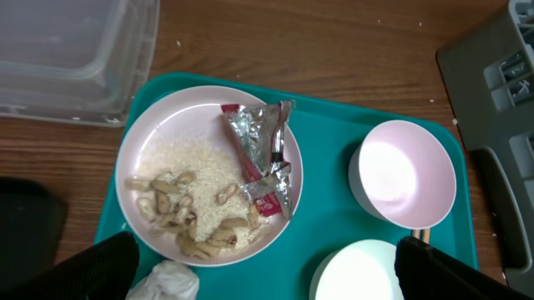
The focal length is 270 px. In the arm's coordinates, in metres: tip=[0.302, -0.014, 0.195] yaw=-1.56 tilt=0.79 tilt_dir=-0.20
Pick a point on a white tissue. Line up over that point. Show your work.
White tissue: pixel (169, 283)
Spot straight below the gripper: (228, 240)
Error right in the picture: about -0.048 m
Error up in the picture: about -0.033 m
Picture right, in the arm's axes = (cos(yaw), sin(yaw)) = (cos(-1.56), sin(-1.56)) = (0.011, -1.000)
Picture up, in the arm's axes = (-sin(yaw), cos(yaw)) = (1.000, 0.011)
Move = error right * picture right + error up * picture up = -0.048 * (0.011, -1.000) + (-0.033) * (1.000, 0.011) = (-0.034, 0.048) m
Goal = tip + move = (0.302, -0.014) + (-0.034, 0.048) = (0.268, 0.034) m
Distance to move = sqrt((-0.034)^2 + 0.048^2) = 0.059 m
Lined up to begin with (within 0.02 m)? 0.059 >= 0.02, so no
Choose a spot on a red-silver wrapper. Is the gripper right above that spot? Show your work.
Red-silver wrapper: pixel (259, 123)
Spot straight below the gripper: (228, 240)
Error right in the picture: about 0.023 m
Error up in the picture: about 0.115 m
Picture right, in the arm's axes = (cos(yaw), sin(yaw)) = (cos(-1.56), sin(-1.56)) = (0.011, -1.000)
Picture up, in the arm's axes = (-sin(yaw), cos(yaw)) = (1.000, 0.011)
Move = error right * picture right + error up * picture up = 0.023 * (0.011, -1.000) + 0.115 * (1.000, 0.011) = (0.115, -0.022) m
Goal = tip + move = (0.302, -0.014) + (0.115, -0.022) = (0.417, -0.036) m
Distance to move = sqrt(0.115^2 + (-0.022)^2) = 0.117 m
Lined up (within 0.02 m)? 0.117 >= 0.02, so no
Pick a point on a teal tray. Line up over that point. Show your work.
Teal tray: pixel (330, 125)
Spot straight below the gripper: (228, 240)
Error right in the picture: about 0.122 m
Error up in the picture: about 0.139 m
Picture right, in the arm's axes = (cos(yaw), sin(yaw)) = (cos(-1.56), sin(-1.56)) = (0.011, -1.000)
Picture up, in the arm's axes = (-sin(yaw), cos(yaw)) = (1.000, 0.011)
Move = error right * picture right + error up * picture up = 0.122 * (0.011, -1.000) + 0.139 * (1.000, 0.011) = (0.140, -0.120) m
Goal = tip + move = (0.302, -0.014) + (0.140, -0.120) = (0.442, -0.134) m
Distance to move = sqrt(0.140^2 + (-0.120)^2) = 0.184 m
Lined up to begin with (within 0.02 m)? 0.184 >= 0.02, so no
